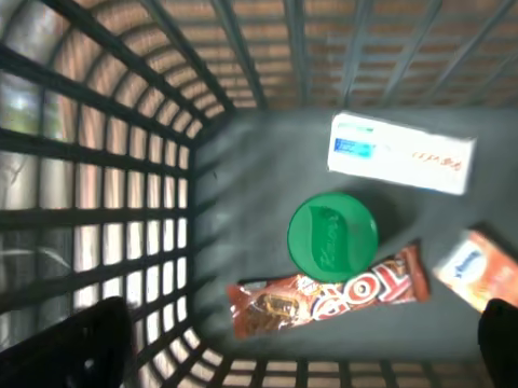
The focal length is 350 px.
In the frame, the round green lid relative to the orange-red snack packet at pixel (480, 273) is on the left.
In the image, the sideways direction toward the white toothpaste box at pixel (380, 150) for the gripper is right.
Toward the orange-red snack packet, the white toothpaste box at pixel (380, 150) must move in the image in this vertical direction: down.
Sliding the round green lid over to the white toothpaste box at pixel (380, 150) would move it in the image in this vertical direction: up.
